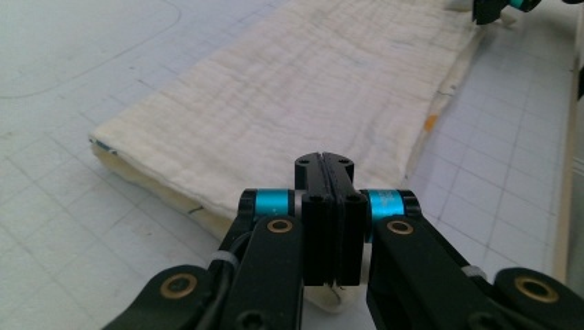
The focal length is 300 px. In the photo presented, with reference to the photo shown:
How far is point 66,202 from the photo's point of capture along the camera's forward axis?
0.13 m

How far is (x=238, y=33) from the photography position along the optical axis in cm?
23.0

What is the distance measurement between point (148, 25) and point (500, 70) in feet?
0.90

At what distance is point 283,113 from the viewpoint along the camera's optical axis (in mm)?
178

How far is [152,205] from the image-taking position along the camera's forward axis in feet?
0.44

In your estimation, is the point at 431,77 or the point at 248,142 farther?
the point at 431,77

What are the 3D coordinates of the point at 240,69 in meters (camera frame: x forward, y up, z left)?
(0.201, 0.064, 0.034)

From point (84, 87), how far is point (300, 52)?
14.3cm

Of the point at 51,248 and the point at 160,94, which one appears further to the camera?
the point at 160,94

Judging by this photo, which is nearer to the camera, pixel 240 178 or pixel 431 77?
pixel 240 178

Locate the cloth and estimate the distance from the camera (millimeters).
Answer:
[324, 83], 200 millimeters

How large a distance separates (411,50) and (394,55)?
0.02 metres

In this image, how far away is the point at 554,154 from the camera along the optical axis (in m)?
0.18

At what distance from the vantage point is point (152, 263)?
0.12m

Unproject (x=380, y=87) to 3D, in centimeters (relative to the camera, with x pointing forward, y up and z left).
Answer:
(20.2, 5.2, -6.1)

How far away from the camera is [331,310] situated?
102mm

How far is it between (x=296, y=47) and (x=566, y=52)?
9.16 inches

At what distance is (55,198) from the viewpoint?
13.4 cm
